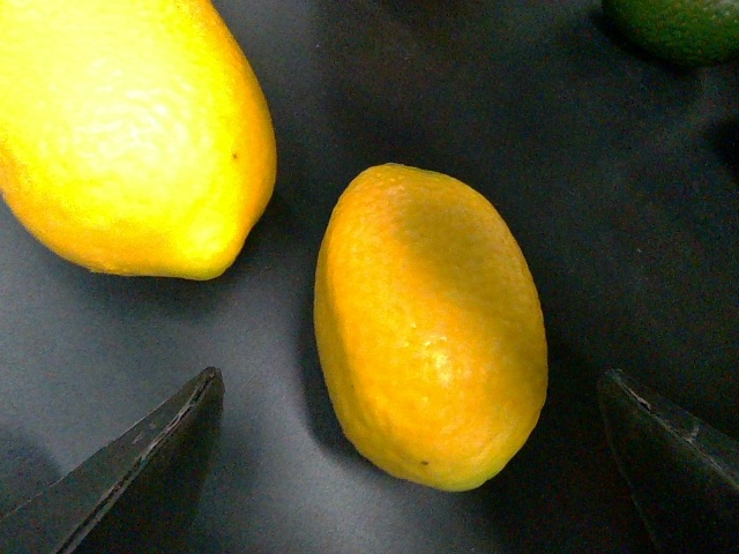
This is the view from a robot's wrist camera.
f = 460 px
From the wrist camera, does the pale lemon @ (128, 128) show up left or right of the gripper? -> Left.
Depth to the pale lemon @ (128, 128), please. -> 8.7 cm.
Shift the hand to face the golden lemon @ (433, 329): how much over and up or down? -> 0.4 cm right and 1.7 cm up.
Find the depth of the golden lemon @ (433, 329). -> 8.9 cm.
